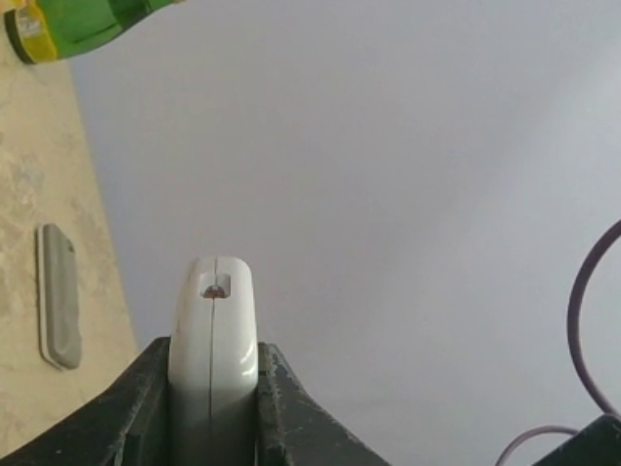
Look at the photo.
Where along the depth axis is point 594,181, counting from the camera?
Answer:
846 mm
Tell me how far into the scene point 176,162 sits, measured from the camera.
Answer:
843 mm
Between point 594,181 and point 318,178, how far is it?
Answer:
354 mm
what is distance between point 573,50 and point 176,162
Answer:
544 mm
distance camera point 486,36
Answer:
865 mm
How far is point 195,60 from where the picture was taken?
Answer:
860 mm
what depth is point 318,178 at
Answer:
844 mm
